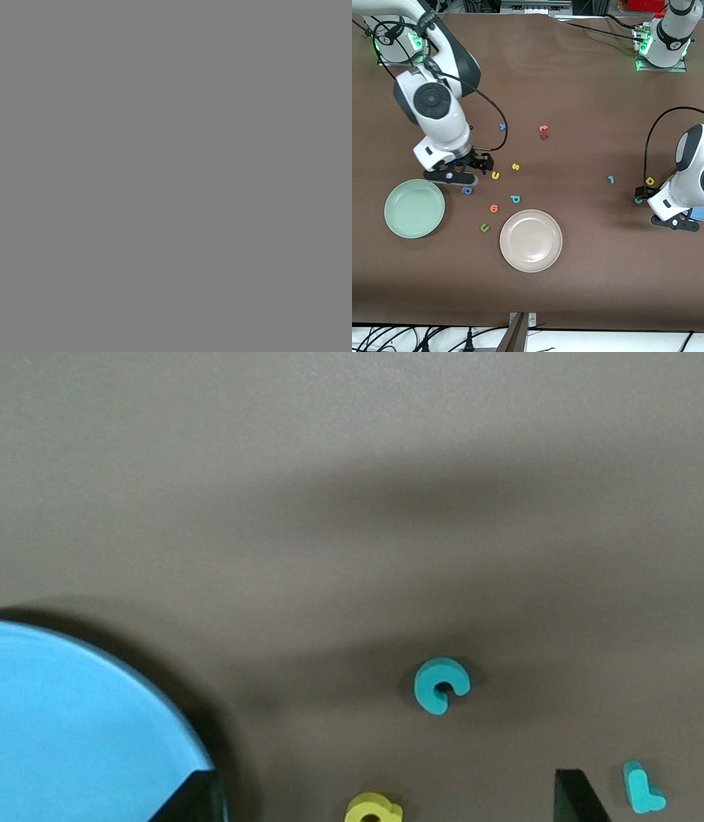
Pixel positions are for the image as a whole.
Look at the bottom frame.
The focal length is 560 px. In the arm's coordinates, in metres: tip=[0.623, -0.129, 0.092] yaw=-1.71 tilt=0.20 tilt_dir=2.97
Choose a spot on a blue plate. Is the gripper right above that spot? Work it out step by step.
Blue plate: pixel (45, 753)
Going straight down, the gripper lands at: (405, 644)
Offset right in the picture ≈ -0.173 m
Offset up in the picture ≈ -0.049 m
Picture right, in the arm's axes = (cos(yaw), sin(yaw)) = (cos(-1.71), sin(-1.71)) = (-0.139, -0.990)
Picture up, in the arm's axes = (-sin(yaw), cos(yaw)) = (0.990, -0.139)
Move = offset right × picture right + offset up × picture up = -0.173 × (-0.139, -0.990) + (-0.049) × (0.990, -0.139) = (-0.024, 0.178) m
New position = tip + move = (0.623, -0.129) + (-0.024, 0.178) = (0.599, 0.049) m
Length of the move = √((-0.024)² + 0.178²) = 0.180 m
Lined up (within 0.02 m)? 0.180 ≥ 0.02, so no
